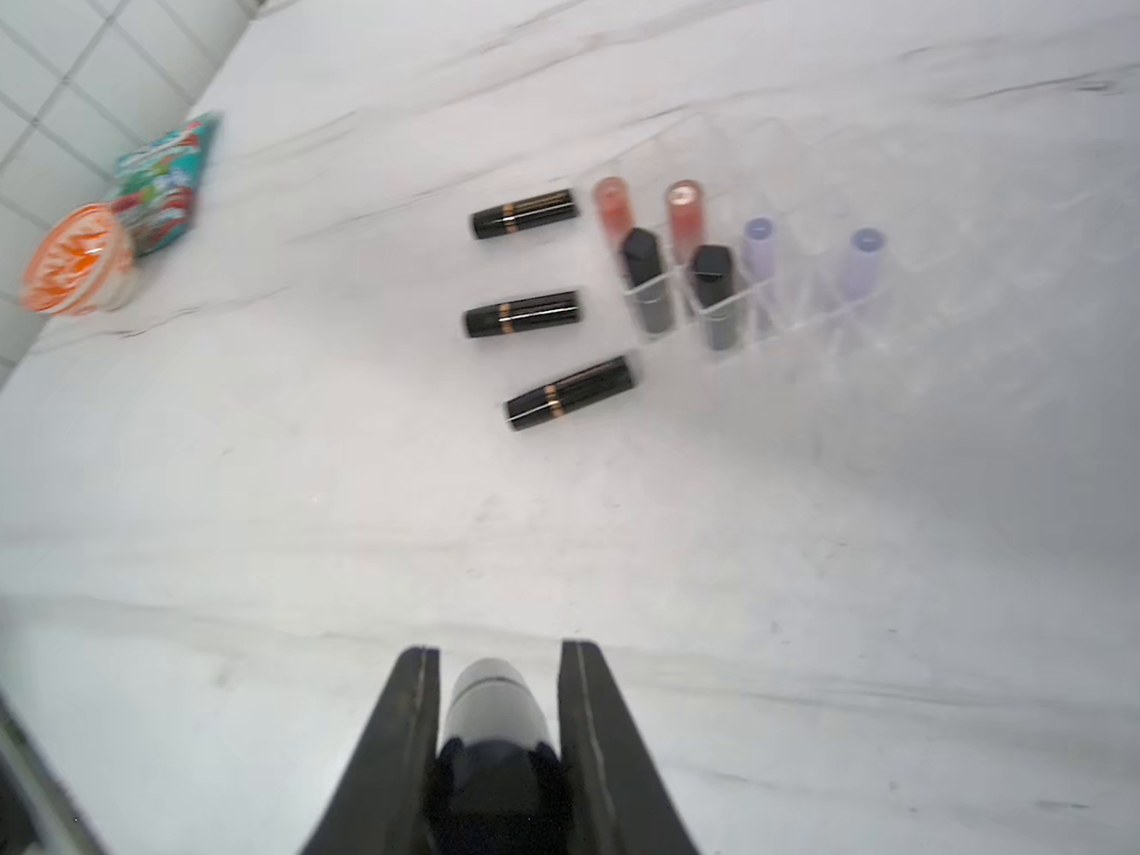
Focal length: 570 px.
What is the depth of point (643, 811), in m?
0.062
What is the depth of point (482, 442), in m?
0.372
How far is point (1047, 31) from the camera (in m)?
0.345
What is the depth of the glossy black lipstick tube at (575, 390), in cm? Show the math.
Physical span: about 7.9 cm
Endpoints: (508, 417), (629, 370)
Apparent span = sqrt((629 - 508)^2 + (417 - 370)^2) = 130 px
Depth = focal length * physical span / apparent span = 570 * 7.9 / 130 = 34.6 cm
